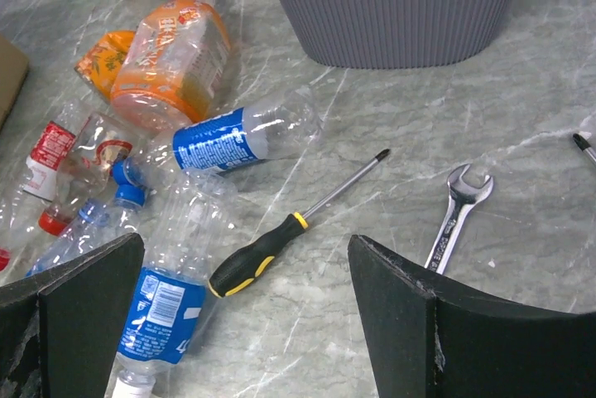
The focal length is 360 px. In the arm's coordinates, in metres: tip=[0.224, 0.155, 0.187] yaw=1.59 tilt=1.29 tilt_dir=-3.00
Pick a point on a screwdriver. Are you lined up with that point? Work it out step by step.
Screwdriver: pixel (243, 265)
Going straight down, the gripper lands at: (335, 295)
Error right in the picture: about -0.072 m
Error up in the picture: about 0.025 m
Picture right, in the arm's axes = (cos(yaw), sin(yaw)) = (cos(1.59), sin(1.59)) = (-0.019, 1.000)
Picture up, in the arm's axes = (-sin(yaw), cos(yaw)) = (-1.000, -0.019)
Move = error right * picture right + error up * picture up = -0.072 * (-0.019, 1.000) + 0.025 * (-1.000, -0.019) = (-0.024, -0.072) m
Goal = tip + move = (0.224, 0.155) + (-0.024, -0.072) = (0.200, 0.083) m
Distance to move = sqrt((-0.024)^2 + (-0.072)^2) = 0.076 m
Lined up (within 0.02 m)? 0.076 >= 0.02, so no
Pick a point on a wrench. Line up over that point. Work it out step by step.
Wrench: pixel (468, 195)
Going straight down, the gripper lands at: (335, 295)
Error right in the picture: about 0.112 m
Error up in the picture: about 0.072 m
Picture right, in the arm's axes = (cos(yaw), sin(yaw)) = (cos(1.59), sin(1.59)) = (-0.019, 1.000)
Picture up, in the arm's axes = (-sin(yaw), cos(yaw)) = (-1.000, -0.019)
Move = error right * picture right + error up * picture up = 0.112 * (-0.019, 1.000) + 0.072 * (-1.000, -0.019) = (-0.074, 0.111) m
Goal = tip + move = (0.224, 0.155) + (-0.074, 0.111) = (0.150, 0.266) m
Distance to move = sqrt((-0.074)^2 + 0.111^2) = 0.133 m
Lined up to begin with (within 0.02 m)? 0.133 >= 0.02, so no
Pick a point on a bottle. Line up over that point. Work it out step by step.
Bottle: pixel (168, 79)
Going straight down, the gripper lands at: (335, 295)
Error right in the picture: about -0.139 m
Error up in the picture: about 0.214 m
Picture right, in the arm's axes = (cos(yaw), sin(yaw)) = (cos(1.59), sin(1.59)) = (-0.019, 1.000)
Picture up, in the arm's axes = (-sin(yaw), cos(yaw)) = (-1.000, -0.019)
Move = error right * picture right + error up * picture up = -0.139 * (-0.019, 1.000) + 0.214 * (-1.000, -0.019) = (-0.211, -0.143) m
Goal = tip + move = (0.224, 0.155) + (-0.211, -0.143) = (0.013, 0.012) m
Distance to move = sqrt((-0.211)^2 + (-0.143)^2) = 0.255 m
Lined up to begin with (within 0.02 m)? 0.255 >= 0.02, so no
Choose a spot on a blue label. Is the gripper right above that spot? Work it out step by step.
Blue label: pixel (168, 298)
Going straight down, the gripper lands at: (335, 295)
Error right in the picture: about -0.124 m
Error up in the picture: about -0.004 m
Picture right, in the arm's axes = (cos(yaw), sin(yaw)) = (cos(1.59), sin(1.59)) = (-0.019, 1.000)
Picture up, in the arm's axes = (-sin(yaw), cos(yaw)) = (-1.000, -0.019)
Move = error right * picture right + error up * picture up = -0.124 * (-0.019, 1.000) + (-0.004) * (-1.000, -0.019) = (0.006, -0.124) m
Goal = tip + move = (0.224, 0.155) + (0.006, -0.124) = (0.230, 0.031) m
Distance to move = sqrt(0.006^2 + (-0.124)^2) = 0.124 m
Lined up (within 0.02 m)? 0.124 >= 0.02, so no
